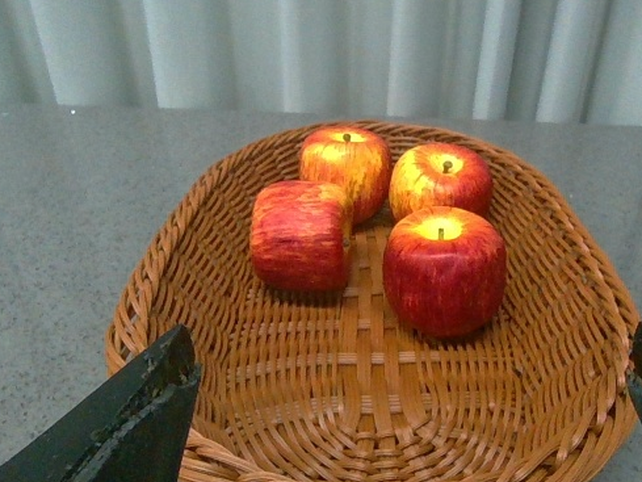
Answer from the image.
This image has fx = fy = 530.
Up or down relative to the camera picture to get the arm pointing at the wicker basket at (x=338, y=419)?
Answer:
Down
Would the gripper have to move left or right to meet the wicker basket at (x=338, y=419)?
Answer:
Left
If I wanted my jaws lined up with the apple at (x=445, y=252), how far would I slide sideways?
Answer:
1.4 inches to the right
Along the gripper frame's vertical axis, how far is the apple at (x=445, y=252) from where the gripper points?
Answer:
3.0 inches down
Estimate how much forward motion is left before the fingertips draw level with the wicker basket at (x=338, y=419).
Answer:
3.6 inches
